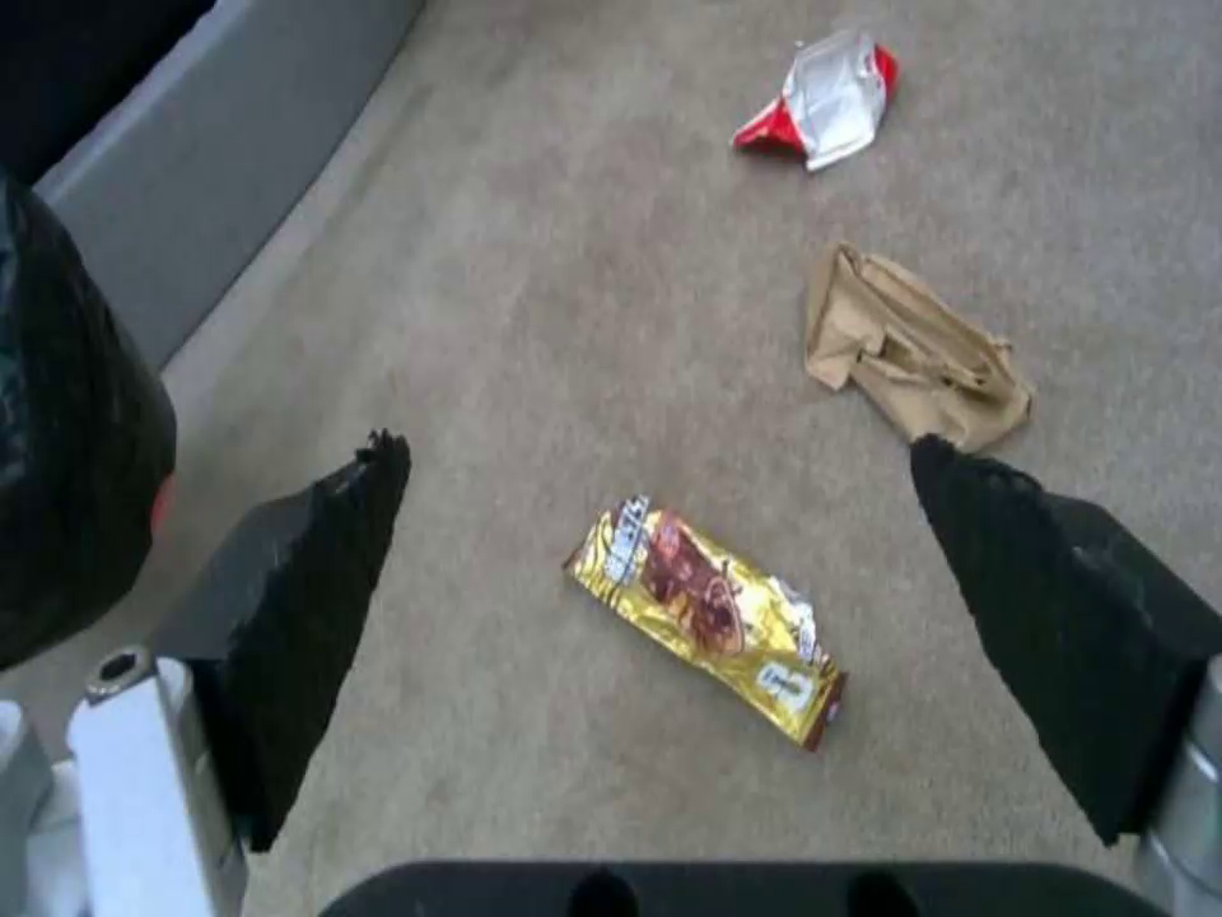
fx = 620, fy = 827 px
Operator: wondering how long the gold wrapper at x=723, y=615 is
A) 11.5 inches
B) 27.9 inches
C) 7.4 inches
D) 17.9 inches
Robot: C
Operator: What is the depth value of the gold wrapper at x=723, y=615?
A) 16.3 inches
B) 4.6 inches
C) 8.7 inches
Robot: A
